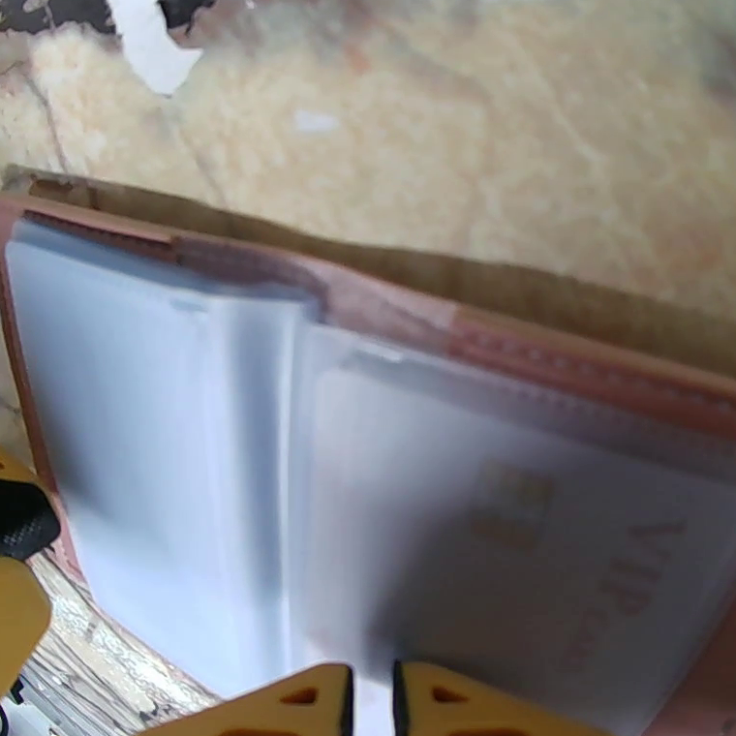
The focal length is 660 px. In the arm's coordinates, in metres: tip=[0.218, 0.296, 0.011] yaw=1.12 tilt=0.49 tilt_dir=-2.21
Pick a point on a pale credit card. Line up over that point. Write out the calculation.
Pale credit card: pixel (557, 550)
Where the gripper would land: (394, 636)
Error right in the image ~ 0.022 m
Error up in the image ~ 0.026 m
Image right, in the arm's axes = (cos(yaw), sin(yaw)) = (cos(1.12), sin(1.12)) = (0.436, 0.900)
Image up, in the arm's axes = (-sin(yaw), cos(yaw)) = (-0.900, 0.436)
Move = error right * image right + error up * image up = 0.022 * (0.436, 0.900) + 0.026 * (-0.900, 0.436) = (-0.014, 0.031) m
Goal = tip + move = (0.218, 0.296) + (-0.014, 0.031) = (0.204, 0.327) m
Distance to move = sqrt((-0.014)**2 + 0.031**2) = 0.034 m
Already lined up (within 0.02 m)? 0.034 >= 0.02, so no
